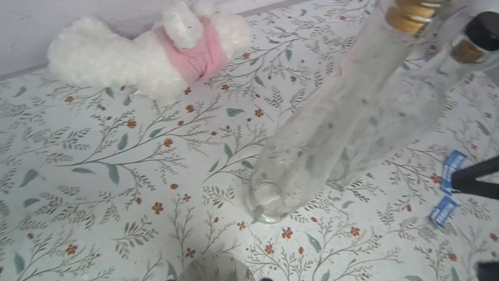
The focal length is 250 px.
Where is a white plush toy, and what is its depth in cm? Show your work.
Location: (191, 45)
Opposite edges: (51, 72), (250, 40)
Apparent size = √((250 − 51)² + (72 − 40)²) = 202 px
Real size ≈ 29.8 cm
Distance from the camera = focal length × real size / apparent size = 250 × 29.8 / 202 = 36.9 cm
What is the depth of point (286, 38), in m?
0.54
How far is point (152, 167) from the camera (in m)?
0.40
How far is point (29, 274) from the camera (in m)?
0.33
